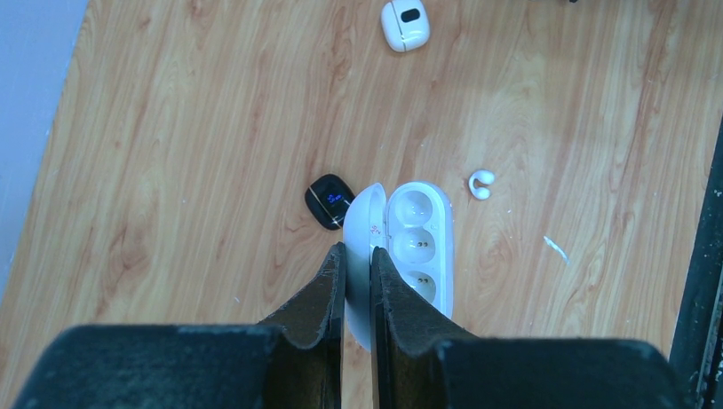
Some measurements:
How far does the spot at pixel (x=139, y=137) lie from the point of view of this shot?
448 mm
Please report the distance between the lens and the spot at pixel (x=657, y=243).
343 mm
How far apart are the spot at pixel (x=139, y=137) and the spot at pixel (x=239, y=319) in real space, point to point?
243 mm
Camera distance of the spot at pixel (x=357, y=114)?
404 mm
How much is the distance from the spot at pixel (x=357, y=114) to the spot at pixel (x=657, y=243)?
308 mm
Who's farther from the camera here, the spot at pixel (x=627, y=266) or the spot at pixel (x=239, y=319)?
The spot at pixel (x=239, y=319)
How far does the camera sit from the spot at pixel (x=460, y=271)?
371 mm
